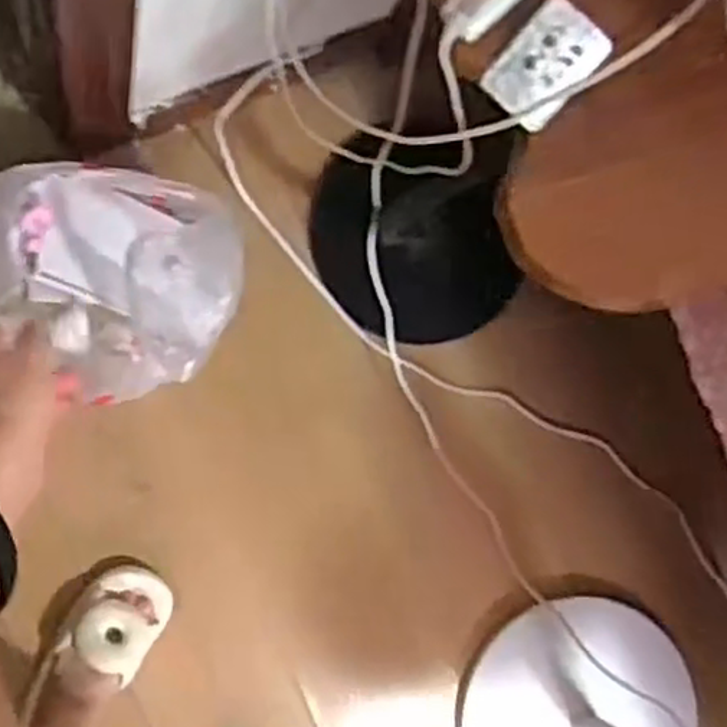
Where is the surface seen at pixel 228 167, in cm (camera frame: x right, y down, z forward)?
(-17.2, -24.5, 121.3)

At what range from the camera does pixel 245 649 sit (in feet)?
4.22

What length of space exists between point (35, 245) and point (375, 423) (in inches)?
20.09

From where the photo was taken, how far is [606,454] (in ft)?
4.60

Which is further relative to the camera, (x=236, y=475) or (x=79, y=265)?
(x=236, y=475)

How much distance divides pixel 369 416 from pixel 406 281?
0.21m

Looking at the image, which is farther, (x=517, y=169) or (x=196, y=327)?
(x=196, y=327)

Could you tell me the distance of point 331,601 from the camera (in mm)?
1310

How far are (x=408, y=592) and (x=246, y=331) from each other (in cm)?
41.3

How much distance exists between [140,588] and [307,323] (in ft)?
1.33

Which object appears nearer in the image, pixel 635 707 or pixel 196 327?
pixel 196 327

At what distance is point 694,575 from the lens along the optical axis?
1.38 m

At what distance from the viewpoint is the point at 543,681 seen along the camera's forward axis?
1.36 m

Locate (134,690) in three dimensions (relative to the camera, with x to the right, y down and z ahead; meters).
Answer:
(-0.303, 0.433, 1.230)

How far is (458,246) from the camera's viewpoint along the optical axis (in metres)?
1.35

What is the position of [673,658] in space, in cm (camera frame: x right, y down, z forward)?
(42.6, 41.3, 138.3)

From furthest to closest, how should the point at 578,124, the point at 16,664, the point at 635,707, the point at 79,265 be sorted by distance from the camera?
the point at 635,707
the point at 16,664
the point at 79,265
the point at 578,124

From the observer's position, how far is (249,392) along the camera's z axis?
1.29 metres

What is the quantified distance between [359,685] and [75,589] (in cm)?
40.8

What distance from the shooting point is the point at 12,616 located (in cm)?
117.4

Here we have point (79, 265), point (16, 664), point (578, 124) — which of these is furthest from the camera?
point (16, 664)

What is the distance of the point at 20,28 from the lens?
127.2 centimetres

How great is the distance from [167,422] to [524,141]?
0.70 m
